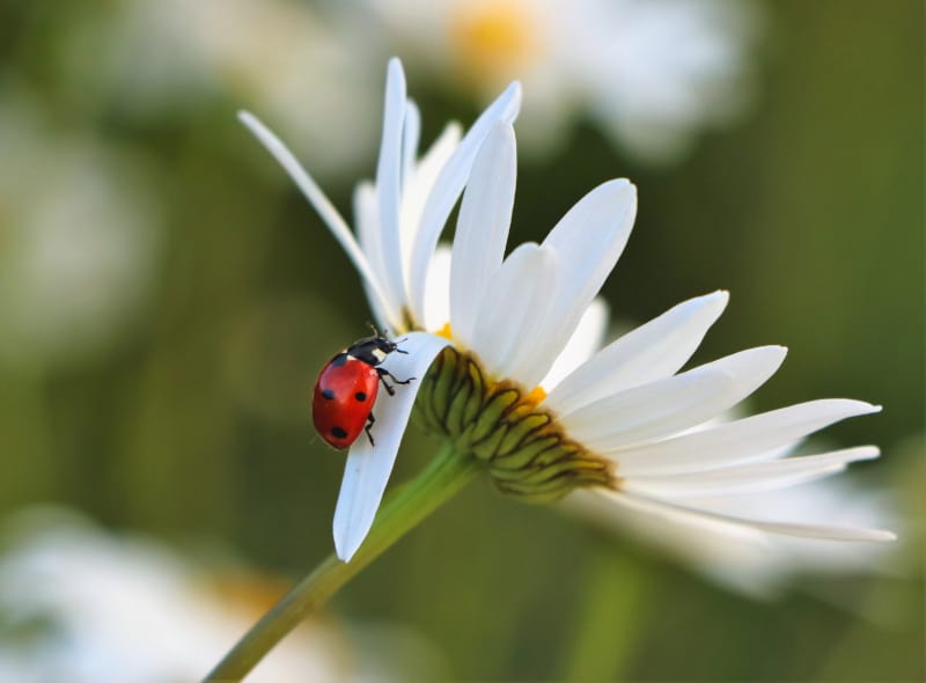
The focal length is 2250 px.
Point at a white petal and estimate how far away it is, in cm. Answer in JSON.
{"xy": [749, 523], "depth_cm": 14.0}
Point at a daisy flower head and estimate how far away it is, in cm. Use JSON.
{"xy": [549, 347], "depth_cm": 13.8}
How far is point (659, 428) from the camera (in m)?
0.14
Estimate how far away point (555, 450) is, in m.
0.14
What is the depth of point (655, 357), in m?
0.14
